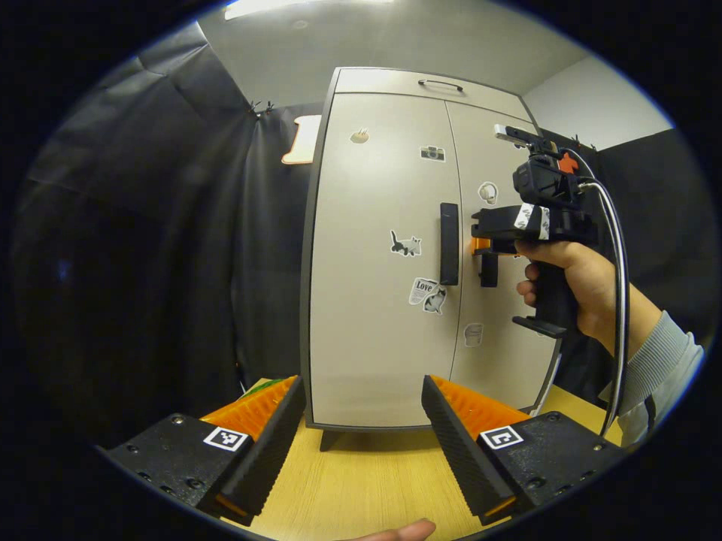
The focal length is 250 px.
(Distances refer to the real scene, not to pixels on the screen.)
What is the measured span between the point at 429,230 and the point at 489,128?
321 millimetres

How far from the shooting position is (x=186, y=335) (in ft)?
1.608

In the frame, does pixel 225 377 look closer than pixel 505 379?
No

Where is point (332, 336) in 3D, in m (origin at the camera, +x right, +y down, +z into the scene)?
(-0.046, 0.118, 0.362)

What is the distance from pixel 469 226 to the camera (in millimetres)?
367

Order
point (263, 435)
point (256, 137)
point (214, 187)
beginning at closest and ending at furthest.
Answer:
point (263, 435)
point (214, 187)
point (256, 137)

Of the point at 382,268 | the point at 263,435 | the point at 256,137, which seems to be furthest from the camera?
the point at 256,137

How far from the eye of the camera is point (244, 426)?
0.074 meters

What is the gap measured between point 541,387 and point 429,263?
43.4 centimetres

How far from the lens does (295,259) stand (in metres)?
0.744

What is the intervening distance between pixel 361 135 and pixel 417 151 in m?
0.104

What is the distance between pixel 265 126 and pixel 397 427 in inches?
44.89

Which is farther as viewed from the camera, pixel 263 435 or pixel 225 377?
pixel 225 377

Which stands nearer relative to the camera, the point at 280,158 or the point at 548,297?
the point at 548,297

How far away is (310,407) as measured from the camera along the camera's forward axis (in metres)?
0.359

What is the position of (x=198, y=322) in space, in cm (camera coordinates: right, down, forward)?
(-45.1, 16.1, 54.1)

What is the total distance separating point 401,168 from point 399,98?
21.7 centimetres

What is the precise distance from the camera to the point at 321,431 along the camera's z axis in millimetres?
475

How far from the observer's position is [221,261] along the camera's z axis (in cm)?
65.5

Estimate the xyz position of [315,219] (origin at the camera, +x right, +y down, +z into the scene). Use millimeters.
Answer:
(-71, -90, 365)

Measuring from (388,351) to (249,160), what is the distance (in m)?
0.832

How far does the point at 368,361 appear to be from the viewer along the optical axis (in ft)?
1.190

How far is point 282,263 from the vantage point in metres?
0.741
